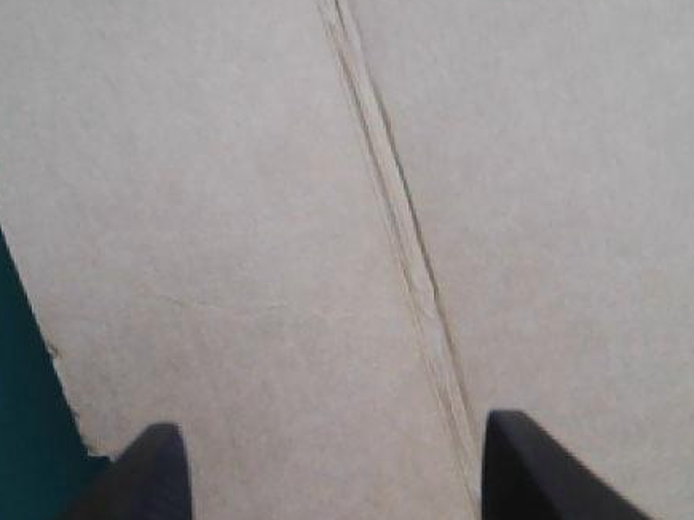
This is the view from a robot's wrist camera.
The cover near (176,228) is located 4.8 inches from the end effector's fingertips.
